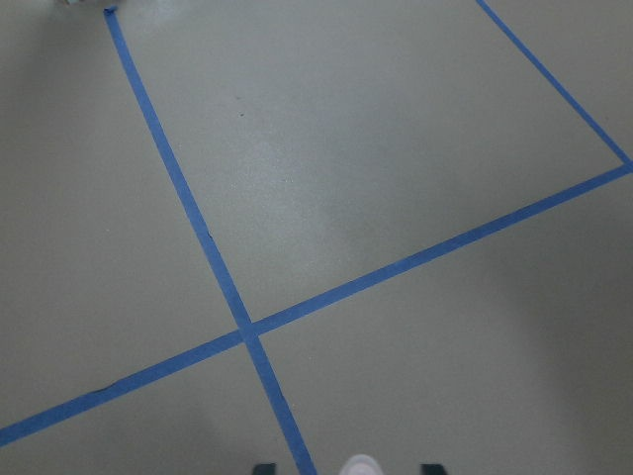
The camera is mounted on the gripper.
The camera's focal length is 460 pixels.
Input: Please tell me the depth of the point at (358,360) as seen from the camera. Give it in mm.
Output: 320 millimeters.
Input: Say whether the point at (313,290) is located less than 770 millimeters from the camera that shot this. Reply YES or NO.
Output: YES
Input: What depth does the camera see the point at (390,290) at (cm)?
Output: Its depth is about 34.9 centimeters.
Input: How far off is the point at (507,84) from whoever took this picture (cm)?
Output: I'd say 47.5 centimeters.
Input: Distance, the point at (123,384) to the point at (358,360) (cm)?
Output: Approximately 15.5 centimeters.
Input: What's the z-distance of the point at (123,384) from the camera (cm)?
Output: That's 29.3 centimeters.
